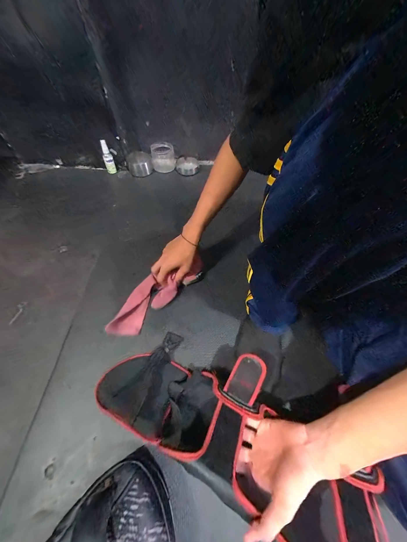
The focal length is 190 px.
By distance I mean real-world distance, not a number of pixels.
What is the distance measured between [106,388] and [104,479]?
120 mm

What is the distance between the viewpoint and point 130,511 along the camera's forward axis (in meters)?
0.26

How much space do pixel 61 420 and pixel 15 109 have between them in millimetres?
758

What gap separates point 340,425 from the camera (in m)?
0.25

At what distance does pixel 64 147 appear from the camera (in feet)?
2.22

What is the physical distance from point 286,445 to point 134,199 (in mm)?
817

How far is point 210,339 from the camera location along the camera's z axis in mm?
450

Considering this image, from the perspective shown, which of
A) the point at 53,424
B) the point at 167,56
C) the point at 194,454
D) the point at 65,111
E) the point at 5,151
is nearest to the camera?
the point at 194,454

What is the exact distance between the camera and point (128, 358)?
418 millimetres

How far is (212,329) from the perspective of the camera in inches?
18.18

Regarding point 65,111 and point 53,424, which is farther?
point 65,111

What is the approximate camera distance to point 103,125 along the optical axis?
0.64 metres

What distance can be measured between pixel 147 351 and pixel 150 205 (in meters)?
0.59

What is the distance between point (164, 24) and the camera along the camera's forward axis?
1.154ft

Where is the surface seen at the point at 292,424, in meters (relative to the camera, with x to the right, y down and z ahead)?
(0.133, 0.230, 0.284)

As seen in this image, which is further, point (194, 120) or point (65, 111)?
point (194, 120)

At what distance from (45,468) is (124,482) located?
0.17 m

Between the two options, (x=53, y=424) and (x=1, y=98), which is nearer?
(x=53, y=424)

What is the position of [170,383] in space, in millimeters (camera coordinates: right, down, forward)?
(-66, 226, 380)

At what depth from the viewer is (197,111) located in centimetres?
70.4

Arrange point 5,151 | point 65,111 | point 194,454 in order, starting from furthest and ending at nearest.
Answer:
point 5,151
point 65,111
point 194,454

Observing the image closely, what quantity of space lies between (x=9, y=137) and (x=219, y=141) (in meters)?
0.75

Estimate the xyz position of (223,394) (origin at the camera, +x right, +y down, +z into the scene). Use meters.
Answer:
(0.035, 0.214, 0.329)
